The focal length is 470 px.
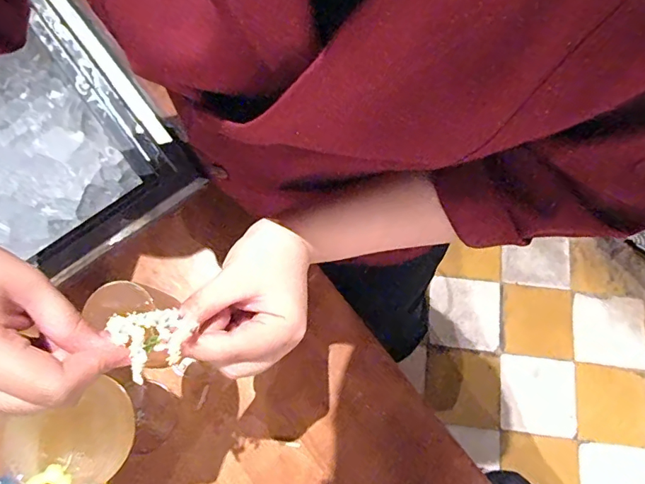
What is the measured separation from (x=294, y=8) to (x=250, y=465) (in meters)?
0.42

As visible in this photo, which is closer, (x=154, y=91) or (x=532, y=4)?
(x=532, y=4)

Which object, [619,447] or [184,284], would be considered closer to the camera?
[184,284]

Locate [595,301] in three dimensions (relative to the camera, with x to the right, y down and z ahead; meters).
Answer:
(0.778, 0.172, 1.405)

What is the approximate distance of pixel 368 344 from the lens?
1.652ft

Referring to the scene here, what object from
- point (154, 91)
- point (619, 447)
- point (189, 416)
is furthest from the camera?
point (619, 447)

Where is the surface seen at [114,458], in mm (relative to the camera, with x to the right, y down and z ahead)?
(-147, 153, 319)

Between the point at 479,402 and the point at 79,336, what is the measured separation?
50.34 inches

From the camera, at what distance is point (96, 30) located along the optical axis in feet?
1.94

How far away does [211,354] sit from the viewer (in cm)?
27.0

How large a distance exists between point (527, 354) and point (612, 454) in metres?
0.33

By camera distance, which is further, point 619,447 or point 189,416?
point 619,447

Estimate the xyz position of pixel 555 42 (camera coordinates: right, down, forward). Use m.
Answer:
(0.098, -0.085, 0.208)

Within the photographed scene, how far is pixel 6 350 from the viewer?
0.20 metres

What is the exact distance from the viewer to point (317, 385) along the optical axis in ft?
1.60

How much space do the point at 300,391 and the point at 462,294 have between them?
3.320 ft

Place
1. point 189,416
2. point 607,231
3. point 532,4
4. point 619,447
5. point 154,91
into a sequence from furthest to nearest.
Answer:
point 619,447 > point 154,91 > point 189,416 > point 607,231 > point 532,4

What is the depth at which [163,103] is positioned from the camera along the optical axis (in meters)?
0.56

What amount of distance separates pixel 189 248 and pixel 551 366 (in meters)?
1.19

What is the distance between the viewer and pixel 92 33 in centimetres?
57.9

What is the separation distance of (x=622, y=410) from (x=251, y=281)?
4.766ft

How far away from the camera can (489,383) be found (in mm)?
1335

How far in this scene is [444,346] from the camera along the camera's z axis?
4.480 feet
